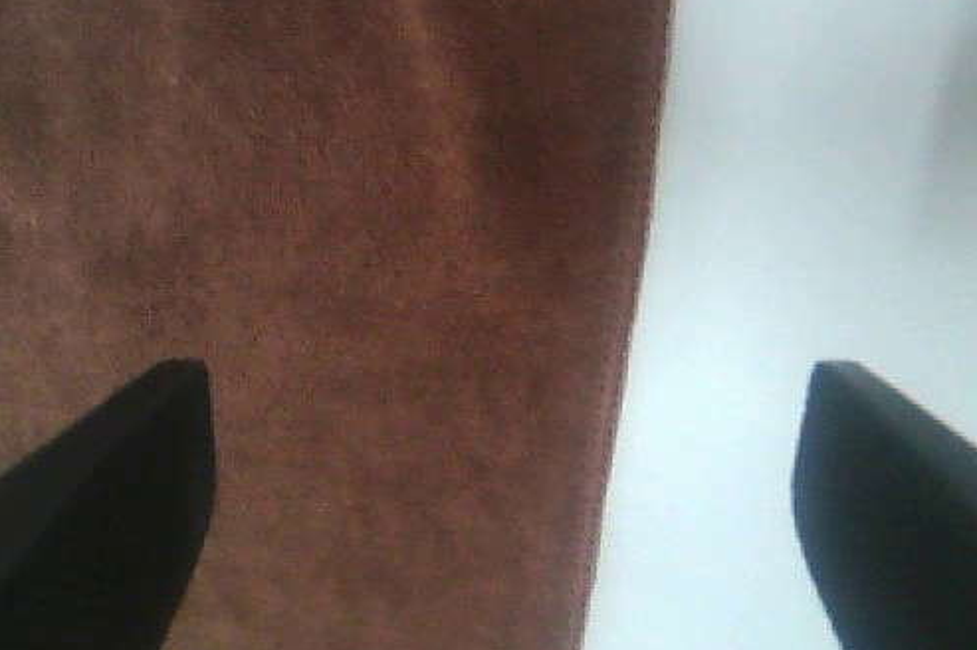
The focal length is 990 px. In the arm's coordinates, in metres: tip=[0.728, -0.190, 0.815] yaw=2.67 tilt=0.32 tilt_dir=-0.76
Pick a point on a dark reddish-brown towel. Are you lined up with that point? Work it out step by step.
Dark reddish-brown towel: at (270, 40)
Spot straight below the gripper: (604, 260)
Gap right in the picture ≈ -0.063 m
Gap up in the picture ≈ 0.036 m
Picture right, in the arm's axes = (cos(yaw), sin(yaw)) = (cos(2.67), sin(2.67)) = (-0.891, 0.454)
Picture up, in the arm's axes = (-sin(yaw), cos(yaw)) = (-0.454, -0.891)
Move = gap right * picture right + gap up * picture up = -0.063 * (-0.891, 0.454) + 0.036 * (-0.454, -0.891) = (0.040, -0.061) m
New position = tip + move = (0.728, -0.190) + (0.040, -0.061) = (0.768, -0.251) m
Distance to move = sqrt(0.040^2 + (-0.061)^2) = 0.073 m
Lined up (within 0.02 m)? 0.073 >= 0.02, so no
